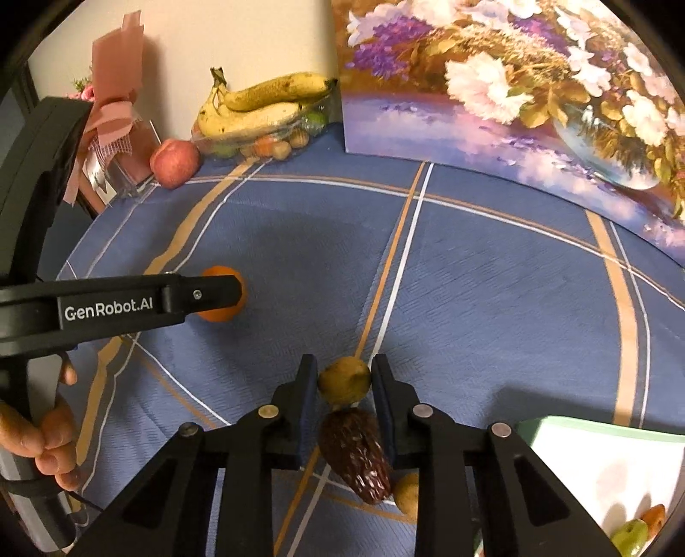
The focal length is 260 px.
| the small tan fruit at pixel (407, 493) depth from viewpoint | 9 centimetres |
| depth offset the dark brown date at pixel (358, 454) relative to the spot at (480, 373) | -3 centimetres |
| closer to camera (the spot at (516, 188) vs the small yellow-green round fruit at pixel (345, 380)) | the small yellow-green round fruit at pixel (345, 380) |
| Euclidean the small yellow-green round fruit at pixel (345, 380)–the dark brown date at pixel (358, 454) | 4 centimetres |
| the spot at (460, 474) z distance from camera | 5 centimetres |
